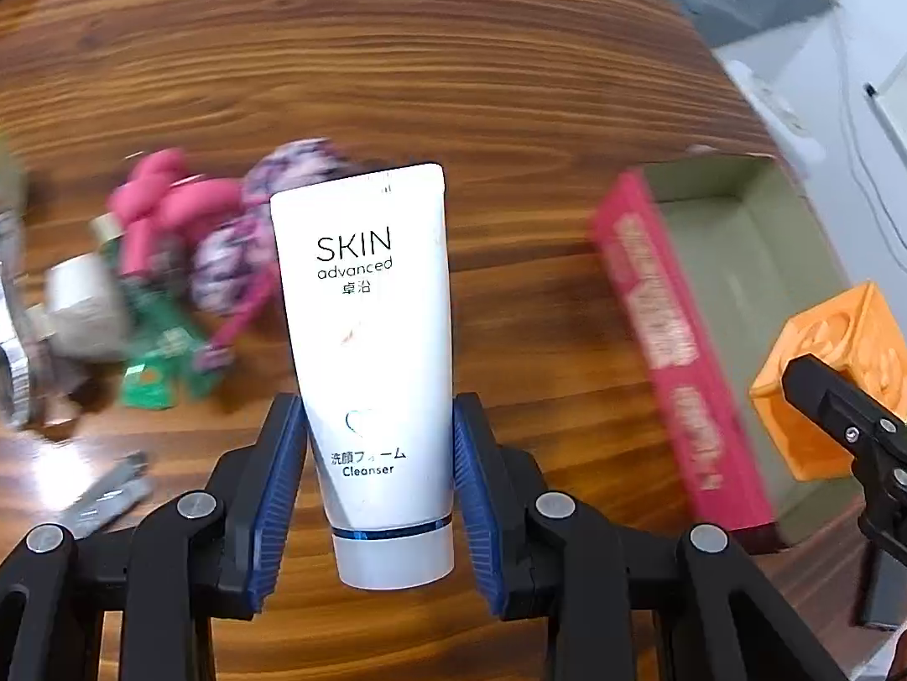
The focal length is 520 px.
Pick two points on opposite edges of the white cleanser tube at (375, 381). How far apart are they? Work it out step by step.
True size ≈ 3.3 cm
Edge pixels: (300, 393), (450, 370)
Size in pixels = √((450 - 300)² + (393 - 370)²) = 152 px
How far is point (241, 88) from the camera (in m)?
0.341
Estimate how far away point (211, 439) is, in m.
0.229
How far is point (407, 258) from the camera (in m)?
0.101
